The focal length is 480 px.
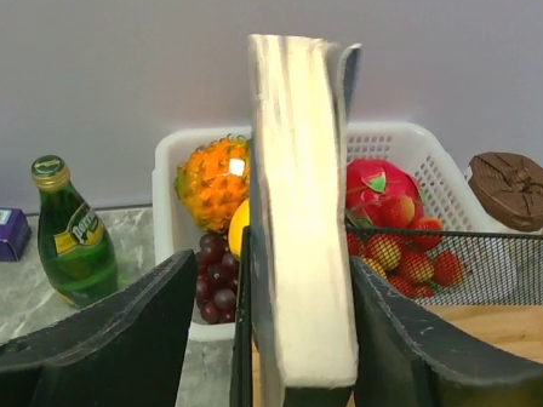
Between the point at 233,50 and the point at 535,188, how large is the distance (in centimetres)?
38.0

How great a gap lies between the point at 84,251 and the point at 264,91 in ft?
1.184

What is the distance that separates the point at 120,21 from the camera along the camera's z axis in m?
0.444

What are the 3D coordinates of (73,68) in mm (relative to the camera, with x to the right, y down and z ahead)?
(-195, -133, 472)

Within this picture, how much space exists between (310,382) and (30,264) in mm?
514

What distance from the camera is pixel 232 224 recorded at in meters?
0.465

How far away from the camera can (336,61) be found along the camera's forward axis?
0.139 metres

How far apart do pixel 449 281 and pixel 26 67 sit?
472 millimetres

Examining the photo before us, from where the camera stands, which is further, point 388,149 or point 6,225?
point 388,149

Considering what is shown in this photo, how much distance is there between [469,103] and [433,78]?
73 millimetres

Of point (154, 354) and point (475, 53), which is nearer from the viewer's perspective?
point (154, 354)

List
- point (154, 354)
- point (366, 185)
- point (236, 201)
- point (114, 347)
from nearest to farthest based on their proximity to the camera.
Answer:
point (114, 347)
point (154, 354)
point (236, 201)
point (366, 185)

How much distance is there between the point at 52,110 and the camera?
1.652 ft

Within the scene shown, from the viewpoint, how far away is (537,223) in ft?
1.709

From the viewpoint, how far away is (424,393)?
6.4 cm

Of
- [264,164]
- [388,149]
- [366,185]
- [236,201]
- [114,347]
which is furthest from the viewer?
[388,149]

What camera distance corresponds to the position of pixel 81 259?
446 mm

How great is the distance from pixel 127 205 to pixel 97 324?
0.553m

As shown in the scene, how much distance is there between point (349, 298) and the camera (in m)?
0.120

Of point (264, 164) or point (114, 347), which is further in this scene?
point (264, 164)

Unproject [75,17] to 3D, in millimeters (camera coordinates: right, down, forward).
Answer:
(-177, -168, 434)

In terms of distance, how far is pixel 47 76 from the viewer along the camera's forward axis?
1.553 ft

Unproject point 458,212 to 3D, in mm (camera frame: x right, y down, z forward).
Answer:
(214, 11, 535)
